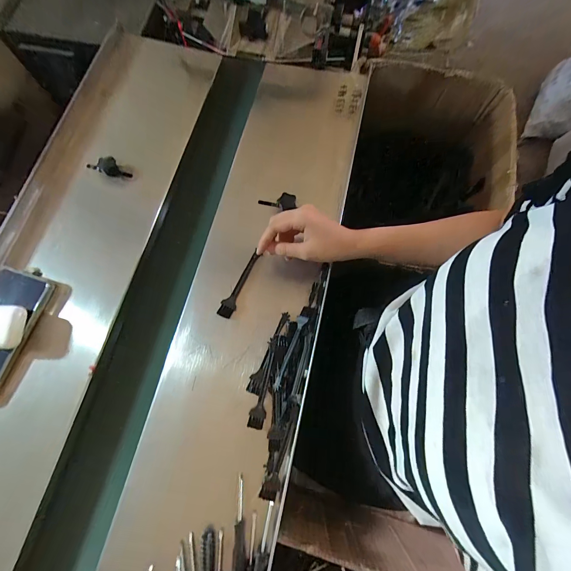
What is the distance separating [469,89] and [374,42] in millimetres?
418

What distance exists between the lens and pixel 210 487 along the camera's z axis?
1.231 ft

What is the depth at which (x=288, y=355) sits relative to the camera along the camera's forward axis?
15.02 inches

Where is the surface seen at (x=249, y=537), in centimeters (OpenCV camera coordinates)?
(-3.9, 27.6, 33.7)

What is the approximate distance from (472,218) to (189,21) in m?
0.756

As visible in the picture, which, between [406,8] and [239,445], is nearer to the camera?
[239,445]

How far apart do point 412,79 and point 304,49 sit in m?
0.217

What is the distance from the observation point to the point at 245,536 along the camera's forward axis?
33.8 centimetres

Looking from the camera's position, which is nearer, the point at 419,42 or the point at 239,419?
the point at 239,419

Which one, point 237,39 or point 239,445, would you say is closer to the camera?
point 239,445

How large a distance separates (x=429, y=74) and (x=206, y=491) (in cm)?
79.4

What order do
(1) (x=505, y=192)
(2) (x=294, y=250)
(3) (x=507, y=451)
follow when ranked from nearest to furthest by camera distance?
(3) (x=507, y=451) → (2) (x=294, y=250) → (1) (x=505, y=192)

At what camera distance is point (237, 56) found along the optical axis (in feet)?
1.914

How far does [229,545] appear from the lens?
1.097ft

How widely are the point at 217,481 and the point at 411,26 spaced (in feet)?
7.406

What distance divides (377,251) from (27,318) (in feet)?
1.484

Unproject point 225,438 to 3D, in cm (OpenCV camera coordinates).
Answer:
(-7.7, 19.7, 39.6)

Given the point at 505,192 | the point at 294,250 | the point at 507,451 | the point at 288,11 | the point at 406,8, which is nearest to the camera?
the point at 507,451

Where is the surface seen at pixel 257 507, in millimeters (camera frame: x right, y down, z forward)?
(-31, 250, 348)

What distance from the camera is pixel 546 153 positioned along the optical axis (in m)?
1.449

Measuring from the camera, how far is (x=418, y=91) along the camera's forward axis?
1.999 feet

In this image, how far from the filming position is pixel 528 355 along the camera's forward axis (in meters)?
0.198

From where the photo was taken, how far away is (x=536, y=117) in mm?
1414
